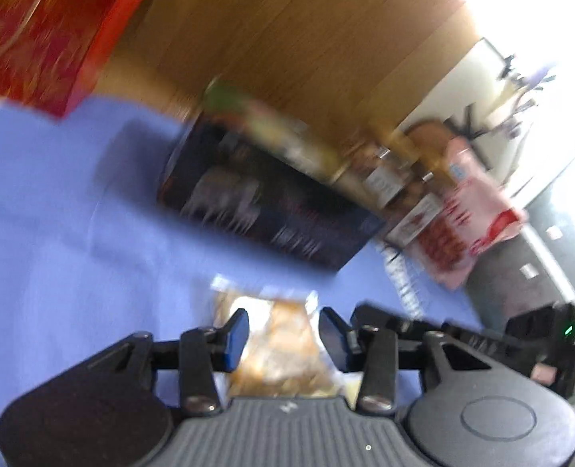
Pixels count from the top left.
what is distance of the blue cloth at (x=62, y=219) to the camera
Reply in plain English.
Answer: Relative to the camera, the blue cloth at (x=62, y=219) sits at a depth of 14.0 centimetres.
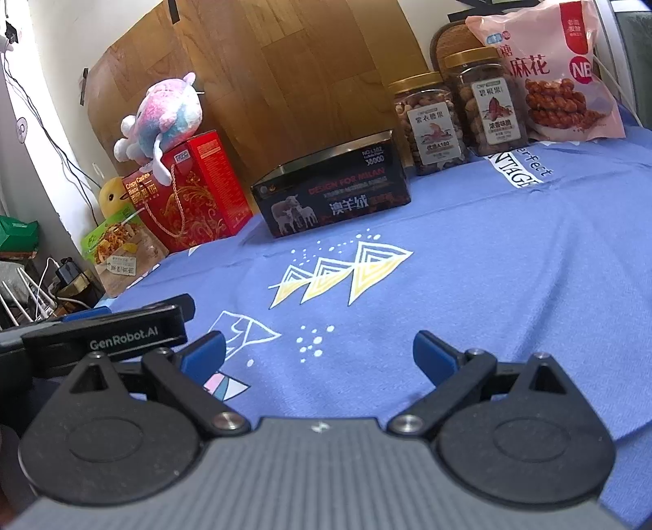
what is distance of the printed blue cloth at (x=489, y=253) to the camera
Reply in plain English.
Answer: Relative to the camera, the printed blue cloth at (x=489, y=253) sits at a depth of 21.7 centimetres.
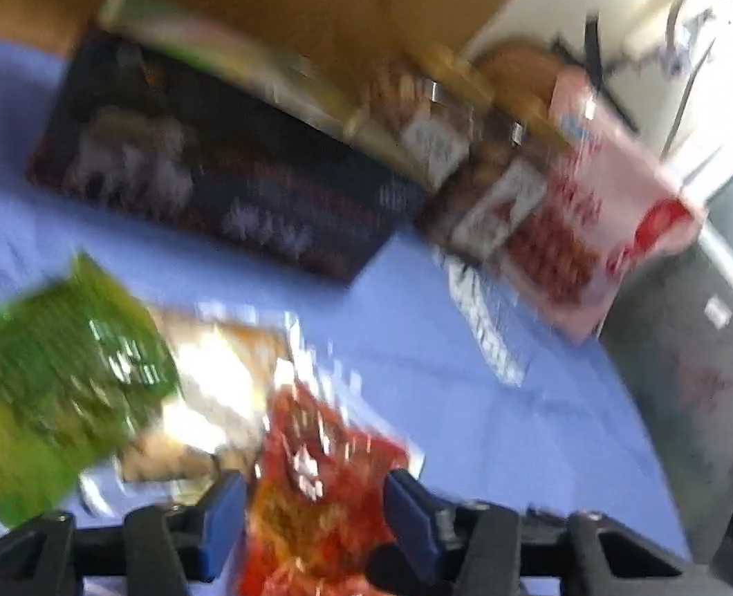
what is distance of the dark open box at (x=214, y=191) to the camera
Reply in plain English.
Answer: Relative to the camera, the dark open box at (x=214, y=191) sits at a depth of 23.7 centimetres.
